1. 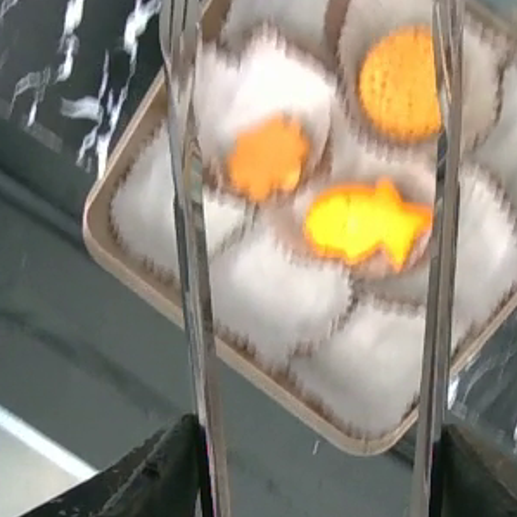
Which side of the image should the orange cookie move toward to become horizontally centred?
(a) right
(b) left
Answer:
(b)
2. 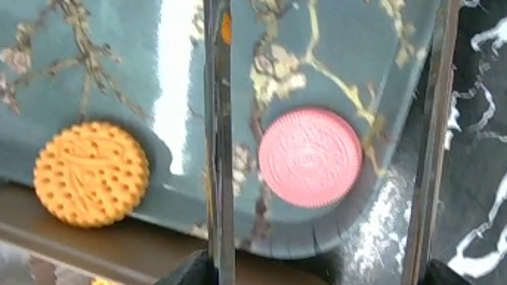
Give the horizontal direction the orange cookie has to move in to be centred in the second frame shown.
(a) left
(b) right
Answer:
(b)
